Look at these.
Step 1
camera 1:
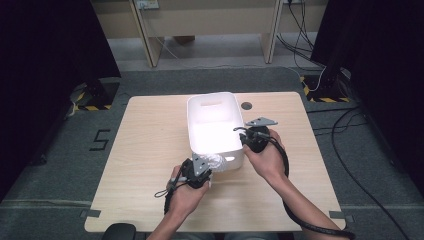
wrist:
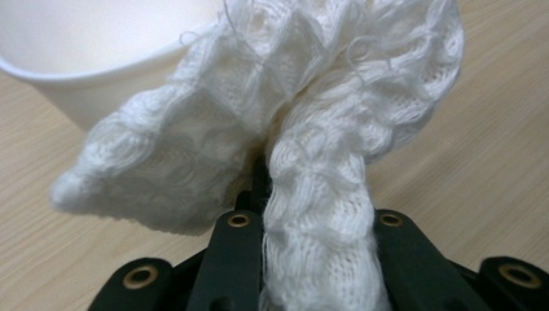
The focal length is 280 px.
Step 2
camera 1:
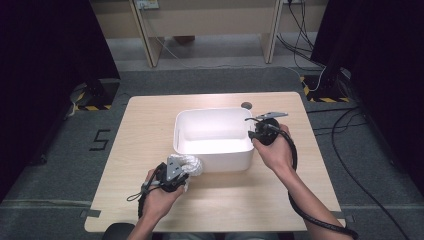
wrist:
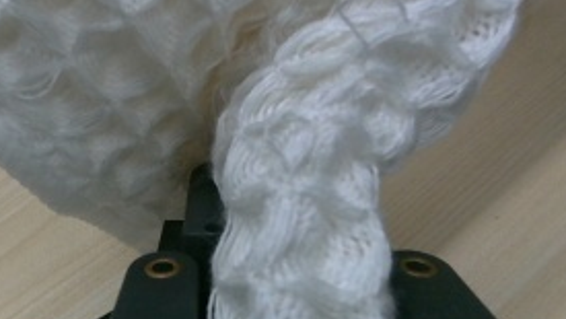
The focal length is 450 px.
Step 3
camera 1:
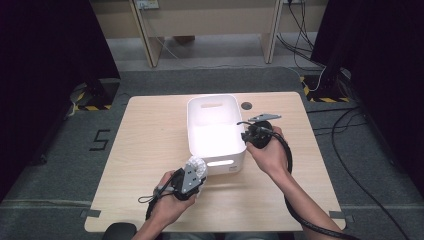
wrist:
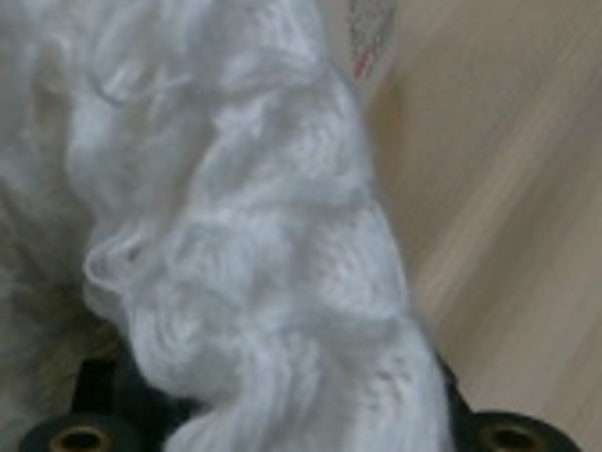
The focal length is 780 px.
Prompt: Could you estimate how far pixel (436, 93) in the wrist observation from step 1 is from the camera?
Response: 85 mm.

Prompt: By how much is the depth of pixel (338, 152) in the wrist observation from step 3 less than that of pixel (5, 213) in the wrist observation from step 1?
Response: 147 mm.

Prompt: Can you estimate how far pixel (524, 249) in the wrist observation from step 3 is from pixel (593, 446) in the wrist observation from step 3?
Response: 52 mm.

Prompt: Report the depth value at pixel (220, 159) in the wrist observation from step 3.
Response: 78 mm.

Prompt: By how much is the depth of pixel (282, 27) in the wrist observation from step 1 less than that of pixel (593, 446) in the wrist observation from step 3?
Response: 105 mm.

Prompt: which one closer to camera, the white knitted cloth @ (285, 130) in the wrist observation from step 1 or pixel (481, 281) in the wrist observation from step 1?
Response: Pixel (481, 281) in the wrist observation from step 1.

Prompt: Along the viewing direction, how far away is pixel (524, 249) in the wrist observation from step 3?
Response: 206 mm.

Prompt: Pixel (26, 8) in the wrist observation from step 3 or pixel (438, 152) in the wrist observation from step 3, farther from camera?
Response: Pixel (438, 152) in the wrist observation from step 3.

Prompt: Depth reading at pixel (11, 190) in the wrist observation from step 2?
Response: 206 mm.

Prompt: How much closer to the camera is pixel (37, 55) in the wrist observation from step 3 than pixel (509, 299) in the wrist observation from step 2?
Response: 90 mm.

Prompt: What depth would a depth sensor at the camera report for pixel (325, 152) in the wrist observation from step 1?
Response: 74 mm.

